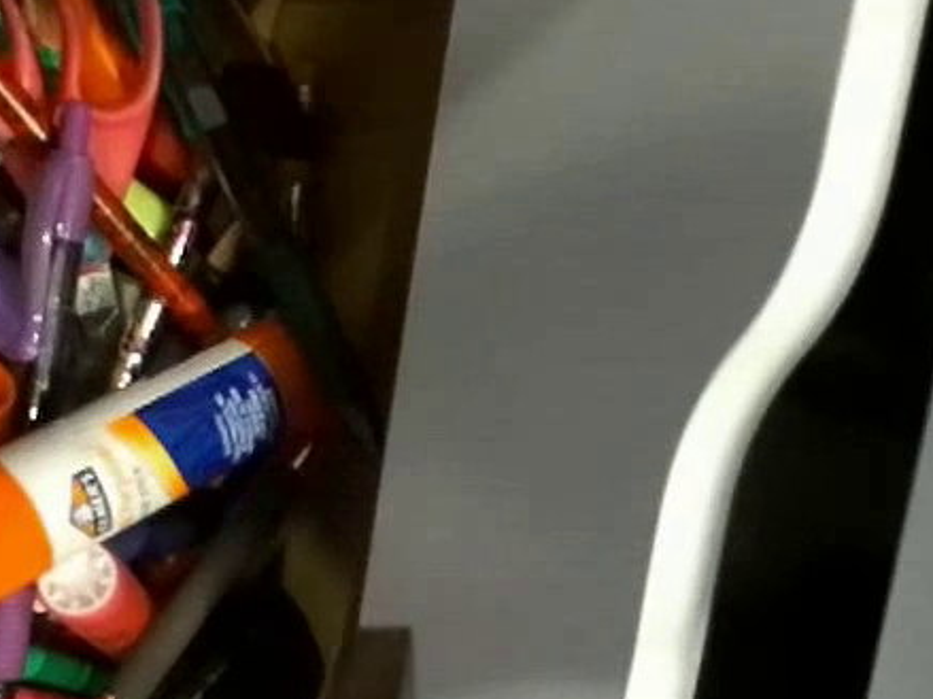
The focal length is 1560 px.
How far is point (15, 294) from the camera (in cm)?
33.7
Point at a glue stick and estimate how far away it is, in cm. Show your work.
Location: (98, 468)
Edge pixels: (65, 417), (122, 527)
Apparent size = sqrt((122 - 65)**2 + (527 - 417)**2) = 124 px
Physical size ~ 2.5 cm
Depth = focal length * physical size / apparent size = 1560 * 2.5 / 124 = 31.5 cm
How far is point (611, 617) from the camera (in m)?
0.27
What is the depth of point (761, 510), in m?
0.30
